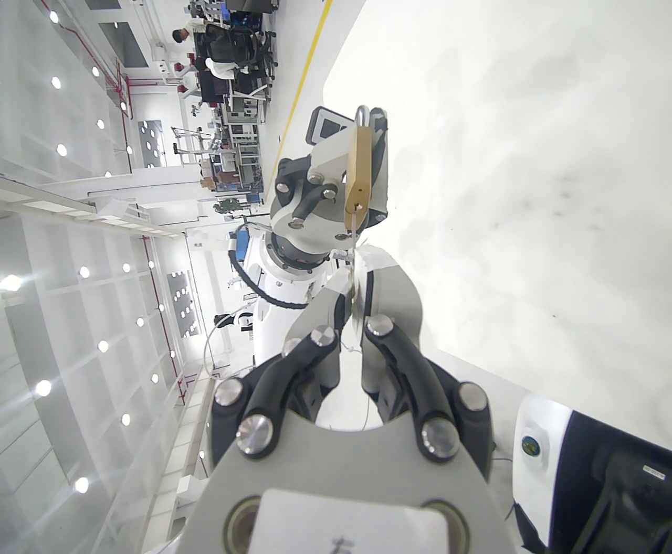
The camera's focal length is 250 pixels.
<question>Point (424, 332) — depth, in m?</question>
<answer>0.447 metres.</answer>
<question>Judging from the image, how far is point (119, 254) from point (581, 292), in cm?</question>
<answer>662.2 centimetres.</answer>
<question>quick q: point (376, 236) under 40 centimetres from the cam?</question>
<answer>No.</answer>
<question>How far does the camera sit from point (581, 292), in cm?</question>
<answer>21.4 centimetres.</answer>
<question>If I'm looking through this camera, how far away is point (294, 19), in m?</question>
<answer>2.615 metres.</answer>
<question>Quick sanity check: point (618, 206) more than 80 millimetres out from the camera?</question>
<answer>Yes.</answer>
